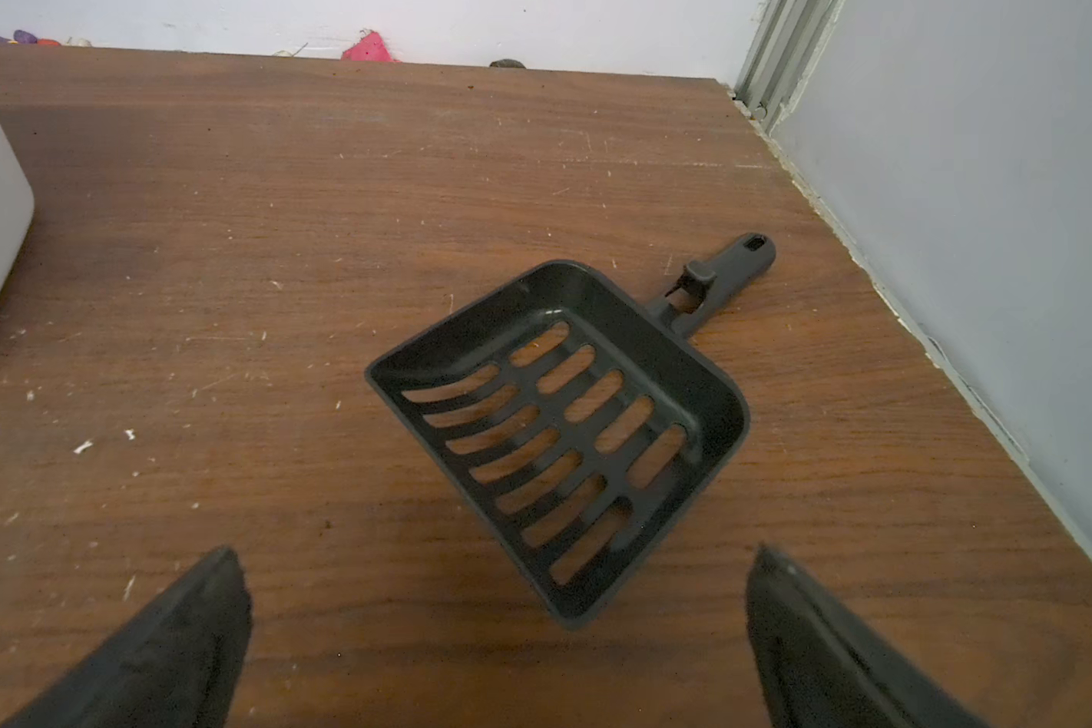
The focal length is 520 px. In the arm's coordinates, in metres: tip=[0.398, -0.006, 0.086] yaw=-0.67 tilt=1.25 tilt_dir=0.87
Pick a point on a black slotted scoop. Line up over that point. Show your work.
Black slotted scoop: pixel (556, 394)
Where the gripper would land: (470, 678)
Gap right in the picture ≈ 0.032 m
Gap up in the picture ≈ 0.090 m
Picture right, in the arm's axes = (cos(yaw), sin(yaw)) = (cos(-0.67), sin(-0.67)) = (0.784, -0.621)
Picture up, in the arm's axes = (-sin(yaw), cos(yaw)) = (0.621, 0.784)
Move = gap right × picture right + gap up × picture up = 0.032 × (0.784, -0.621) + 0.090 × (0.621, 0.784) = (0.081, 0.051) m
New position = tip + move = (0.398, -0.006) + (0.081, 0.051) = (0.479, 0.045) m
Length of the move = √(0.081² + 0.051²) = 0.096 m
Lined up to begin with (within 0.02 m)? 0.096 ≥ 0.02, so no
